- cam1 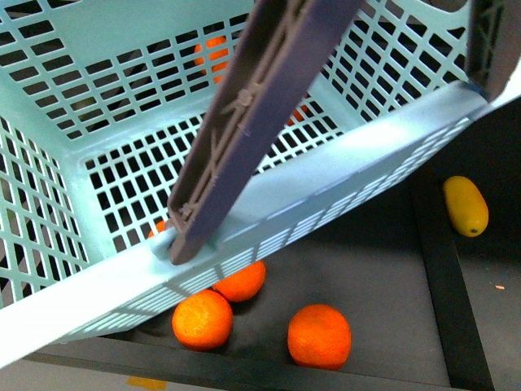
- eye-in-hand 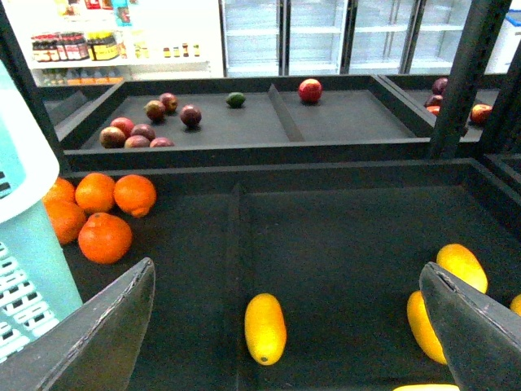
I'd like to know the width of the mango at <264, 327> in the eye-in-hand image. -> roughly 6.3 cm
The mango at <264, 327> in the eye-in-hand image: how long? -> roughly 10.7 cm
